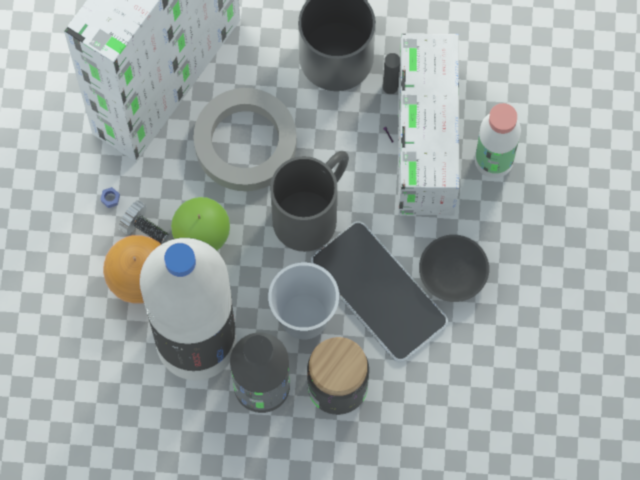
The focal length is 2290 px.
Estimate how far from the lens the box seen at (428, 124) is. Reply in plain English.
The camera's distance to the box seen at (428, 124) comes out to 2.47 m.

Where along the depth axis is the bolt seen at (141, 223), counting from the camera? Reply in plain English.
From where the picture was taken, the bolt seen at (141, 223) is about 2.51 m away.

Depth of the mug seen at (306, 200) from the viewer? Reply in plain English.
The camera is separated from the mug seen at (306, 200) by 2.54 m.

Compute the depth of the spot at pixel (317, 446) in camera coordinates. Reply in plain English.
In camera coordinates, the spot at pixel (317, 446) has a depth of 2.46 m.

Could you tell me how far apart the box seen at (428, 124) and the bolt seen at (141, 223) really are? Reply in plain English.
The segment joining the box seen at (428, 124) and the bolt seen at (141, 223) has a length of 0.33 m.

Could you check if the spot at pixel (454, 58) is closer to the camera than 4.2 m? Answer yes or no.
yes

